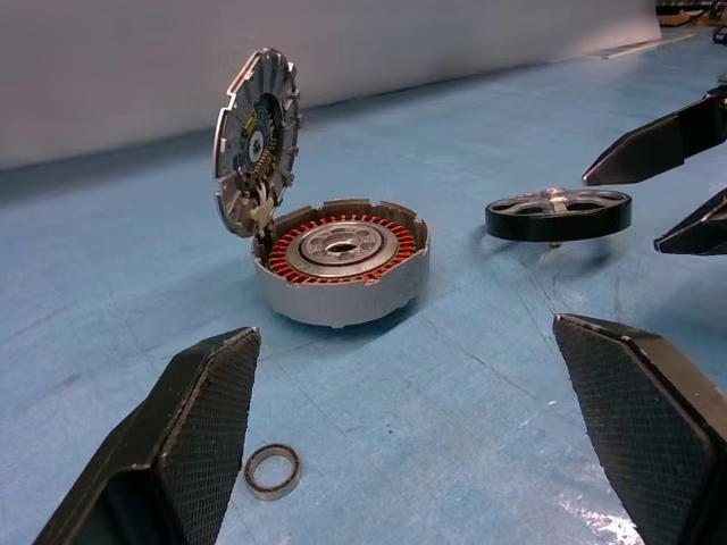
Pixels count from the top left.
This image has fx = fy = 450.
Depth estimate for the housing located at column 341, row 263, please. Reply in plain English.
Approximately 8.9 in.

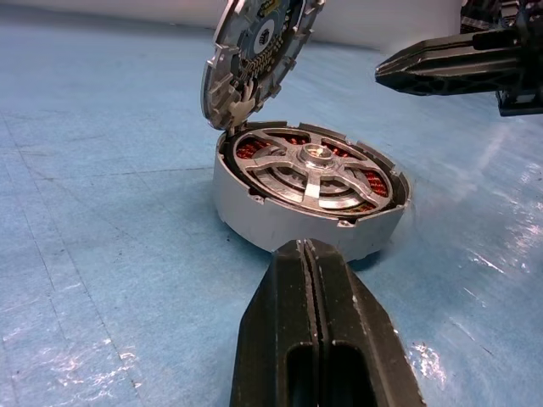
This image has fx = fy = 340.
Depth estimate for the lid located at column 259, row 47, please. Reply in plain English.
Approximately 6.1 in.

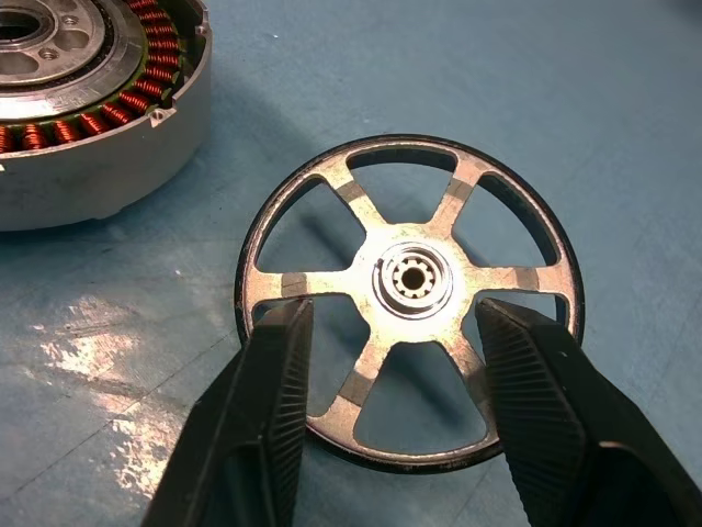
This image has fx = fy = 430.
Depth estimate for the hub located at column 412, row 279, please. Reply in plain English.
Approximately 4.3 in.

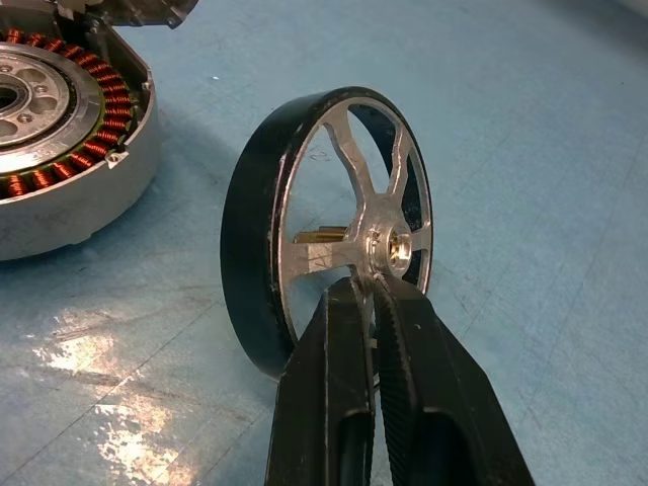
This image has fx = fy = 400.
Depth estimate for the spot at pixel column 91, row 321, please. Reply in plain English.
Approximately 4.8 in.

